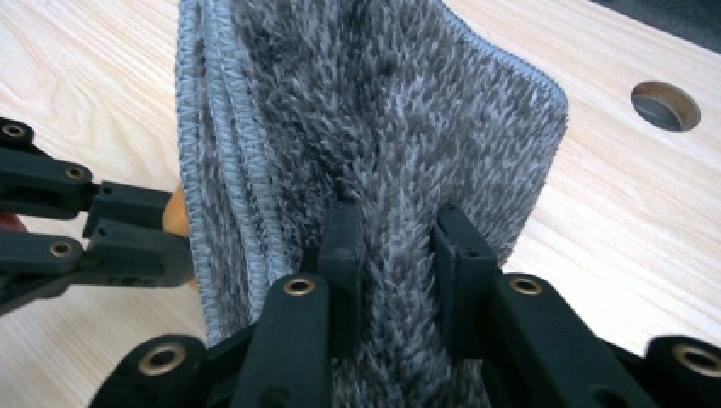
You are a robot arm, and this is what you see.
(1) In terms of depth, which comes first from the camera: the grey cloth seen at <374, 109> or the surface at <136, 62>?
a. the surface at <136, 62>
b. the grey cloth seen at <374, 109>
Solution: b
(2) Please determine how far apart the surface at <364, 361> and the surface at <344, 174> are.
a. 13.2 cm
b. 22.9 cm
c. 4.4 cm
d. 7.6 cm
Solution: c
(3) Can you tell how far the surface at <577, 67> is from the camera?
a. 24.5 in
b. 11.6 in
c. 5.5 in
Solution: b
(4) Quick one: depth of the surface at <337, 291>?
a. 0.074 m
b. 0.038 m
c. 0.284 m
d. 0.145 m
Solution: a
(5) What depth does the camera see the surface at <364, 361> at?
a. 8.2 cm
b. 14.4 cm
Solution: a
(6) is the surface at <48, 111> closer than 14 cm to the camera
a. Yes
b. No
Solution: b
